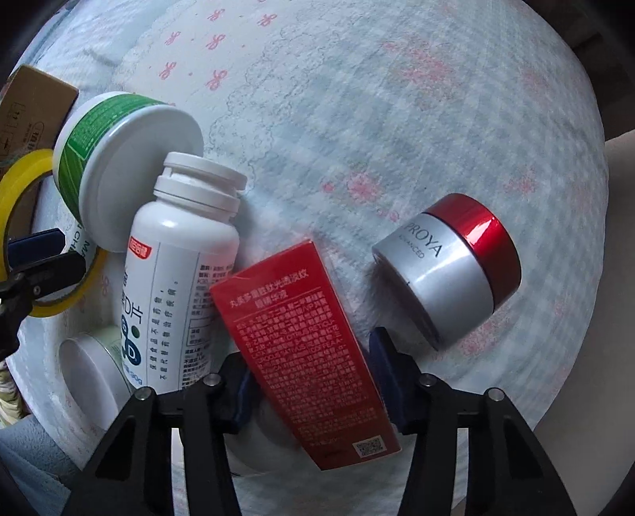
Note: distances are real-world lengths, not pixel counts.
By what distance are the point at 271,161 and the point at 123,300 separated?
0.088m

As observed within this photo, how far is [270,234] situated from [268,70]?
9.3 cm

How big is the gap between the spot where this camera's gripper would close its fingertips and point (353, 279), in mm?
41

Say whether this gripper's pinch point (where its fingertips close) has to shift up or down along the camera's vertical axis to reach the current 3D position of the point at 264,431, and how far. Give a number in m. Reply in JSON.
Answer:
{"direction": "down", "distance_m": 0.058}

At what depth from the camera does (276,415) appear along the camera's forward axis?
0.390 feet

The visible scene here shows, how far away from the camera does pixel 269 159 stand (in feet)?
0.338

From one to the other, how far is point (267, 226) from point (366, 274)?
0.049 m

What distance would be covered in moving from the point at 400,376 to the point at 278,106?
0.132 metres

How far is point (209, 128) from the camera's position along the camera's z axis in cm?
10.1

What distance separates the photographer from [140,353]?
2.88 inches

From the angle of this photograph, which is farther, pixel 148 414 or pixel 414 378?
pixel 414 378

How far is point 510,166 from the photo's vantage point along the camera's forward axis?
0.098m

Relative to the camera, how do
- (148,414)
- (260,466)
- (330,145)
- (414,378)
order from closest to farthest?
(148,414) < (414,378) < (330,145) < (260,466)

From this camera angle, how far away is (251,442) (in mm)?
121

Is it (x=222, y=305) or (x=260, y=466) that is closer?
(x=222, y=305)

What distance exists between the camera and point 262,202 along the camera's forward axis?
0.346ft

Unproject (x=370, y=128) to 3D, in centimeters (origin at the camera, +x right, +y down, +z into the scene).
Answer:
(2.5, -6.9, 10.0)

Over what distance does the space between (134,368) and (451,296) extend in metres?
0.123

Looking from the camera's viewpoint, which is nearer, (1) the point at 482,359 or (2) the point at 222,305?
(2) the point at 222,305

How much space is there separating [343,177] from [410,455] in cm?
17.3

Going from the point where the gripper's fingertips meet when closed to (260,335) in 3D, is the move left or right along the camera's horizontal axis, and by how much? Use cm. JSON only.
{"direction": "left", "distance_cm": 2.0}

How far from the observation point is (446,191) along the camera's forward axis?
4.04 inches

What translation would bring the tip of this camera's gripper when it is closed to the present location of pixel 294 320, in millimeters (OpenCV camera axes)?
(-9, -21, -54)

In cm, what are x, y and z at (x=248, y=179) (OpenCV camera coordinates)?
(-3.2, -4.3, 10.4)

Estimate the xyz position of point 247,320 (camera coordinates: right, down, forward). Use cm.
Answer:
(-2.3, 1.6, 7.7)

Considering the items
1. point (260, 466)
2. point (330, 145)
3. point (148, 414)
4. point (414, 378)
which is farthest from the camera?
point (260, 466)

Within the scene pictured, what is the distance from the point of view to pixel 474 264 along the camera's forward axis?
0.065 m
